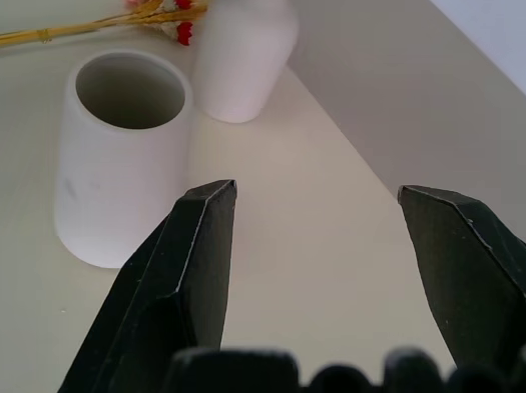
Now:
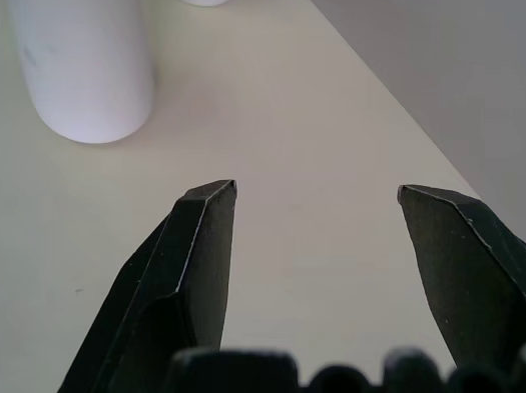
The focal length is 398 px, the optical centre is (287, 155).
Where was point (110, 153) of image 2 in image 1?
hidden
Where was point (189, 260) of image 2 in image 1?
on the gripper
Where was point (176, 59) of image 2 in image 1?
[202, 177]
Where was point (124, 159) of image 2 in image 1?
hidden
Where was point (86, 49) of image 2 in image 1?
[131, 186]
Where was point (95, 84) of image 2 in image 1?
[130, 215]
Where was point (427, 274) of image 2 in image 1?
on the gripper
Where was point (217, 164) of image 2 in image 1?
[239, 294]
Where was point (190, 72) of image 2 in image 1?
hidden
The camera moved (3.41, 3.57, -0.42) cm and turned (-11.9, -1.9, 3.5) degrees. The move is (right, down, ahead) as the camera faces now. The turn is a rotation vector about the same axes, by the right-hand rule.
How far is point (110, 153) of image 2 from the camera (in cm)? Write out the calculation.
Match in image 1: hidden, so can't triangulate
Depth by eye ≈ 29.3 cm
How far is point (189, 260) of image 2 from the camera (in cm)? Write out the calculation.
Match in image 1: it moves with the camera, so can't triangulate
Depth by eye ≈ 6.5 cm
